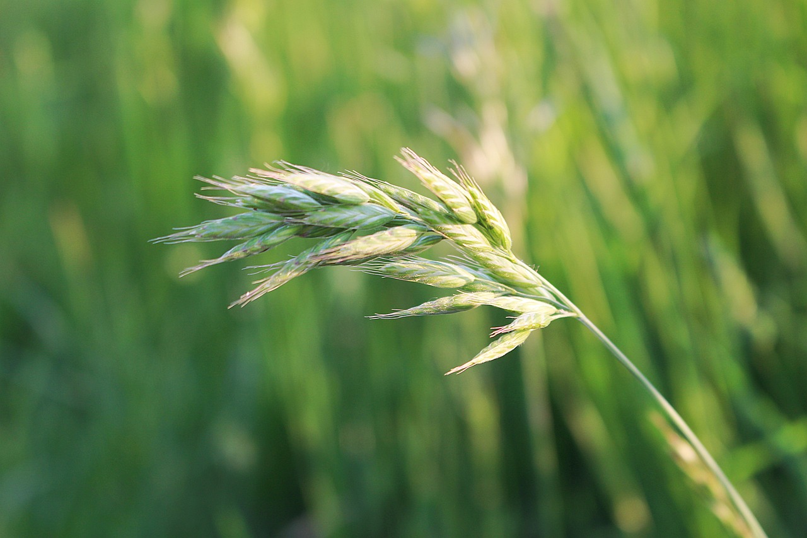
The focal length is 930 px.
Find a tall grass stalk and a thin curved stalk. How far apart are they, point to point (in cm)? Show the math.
Tall grass stalk: pixel (396, 245), depth ≈ 13.9 cm
Thin curved stalk: pixel (679, 426), depth ≈ 14.4 cm
Difference across the image ≈ 5.2 cm
Depth difference = 14.4 - 13.9 = 0.5 cm
Straight-line distance = √(difference across the image² + depth difference²) = √(5.2² + 0.5²) = 5.2 cm
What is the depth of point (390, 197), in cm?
14.7
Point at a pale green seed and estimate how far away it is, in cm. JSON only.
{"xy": [227, 229], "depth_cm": 14.0}
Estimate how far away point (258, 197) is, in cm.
14.2
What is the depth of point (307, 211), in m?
0.142
